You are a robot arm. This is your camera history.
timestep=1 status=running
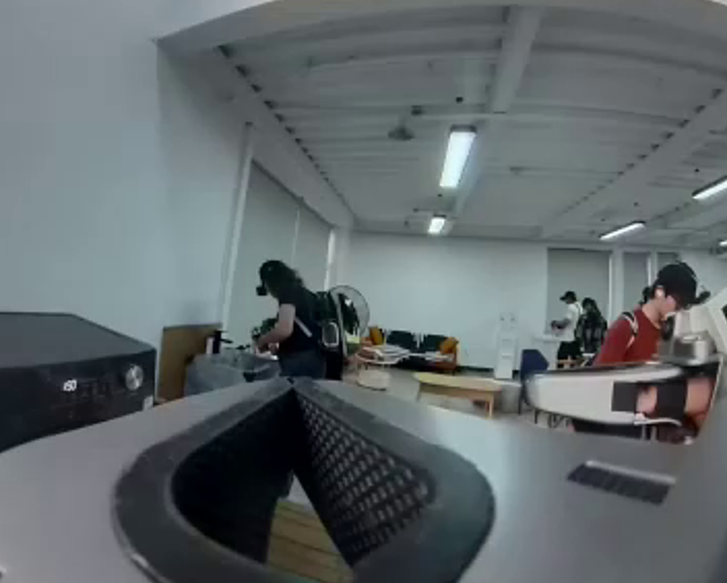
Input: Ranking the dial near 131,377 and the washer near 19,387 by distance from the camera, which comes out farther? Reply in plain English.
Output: The dial is further away.
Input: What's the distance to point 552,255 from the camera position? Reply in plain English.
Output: 20.1ft, roughly.
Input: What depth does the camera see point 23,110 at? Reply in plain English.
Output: I'd say 1.9ft.
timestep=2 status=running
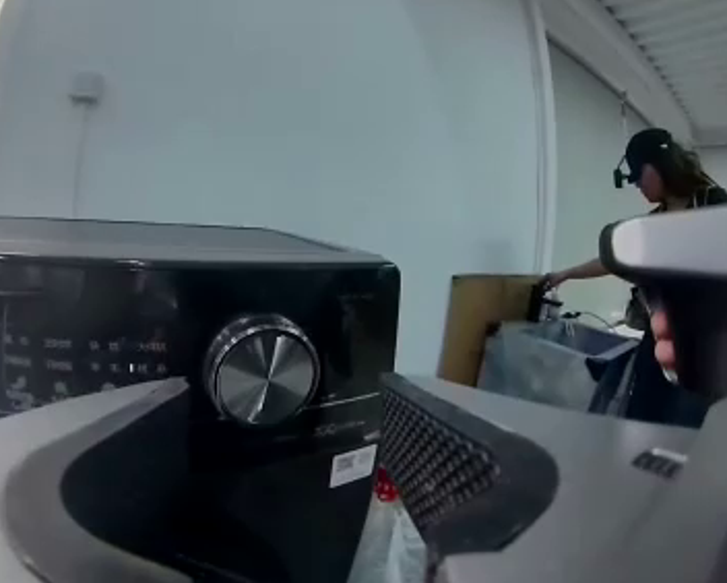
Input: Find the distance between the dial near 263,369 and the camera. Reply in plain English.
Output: It's roughly 0.6ft from the lens.
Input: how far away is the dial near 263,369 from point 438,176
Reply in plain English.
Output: Approximately 3.8ft.
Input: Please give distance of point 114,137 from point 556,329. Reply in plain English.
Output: Best guess: 6.2ft.
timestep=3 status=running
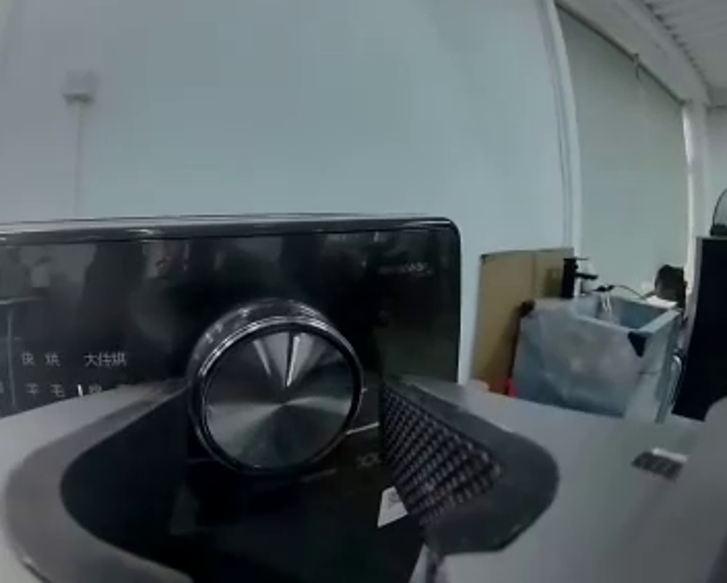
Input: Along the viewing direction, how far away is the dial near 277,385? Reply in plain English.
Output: About 0.3ft.
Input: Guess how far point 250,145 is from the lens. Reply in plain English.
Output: I'd say 2.4ft.
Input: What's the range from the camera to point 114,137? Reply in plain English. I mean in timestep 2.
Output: 2.0ft from the camera.
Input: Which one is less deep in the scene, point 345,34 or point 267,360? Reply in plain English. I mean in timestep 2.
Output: Looks like point 267,360.
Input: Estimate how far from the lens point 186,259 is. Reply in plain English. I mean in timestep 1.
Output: The depth is 6.0ft.
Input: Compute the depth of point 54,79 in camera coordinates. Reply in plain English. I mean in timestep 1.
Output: It's about 2.2ft away.
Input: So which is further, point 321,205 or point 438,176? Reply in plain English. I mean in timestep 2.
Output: I think point 438,176.
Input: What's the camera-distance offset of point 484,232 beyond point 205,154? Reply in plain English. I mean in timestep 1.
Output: Something like 14.1ft.
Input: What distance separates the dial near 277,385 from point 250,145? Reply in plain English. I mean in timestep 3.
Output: About 2.7ft, straight-line.
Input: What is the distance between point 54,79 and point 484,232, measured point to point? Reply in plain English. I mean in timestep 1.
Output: 21.5ft or so.
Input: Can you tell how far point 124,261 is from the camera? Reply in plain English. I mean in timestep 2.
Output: Its depth is about 0.4ft.
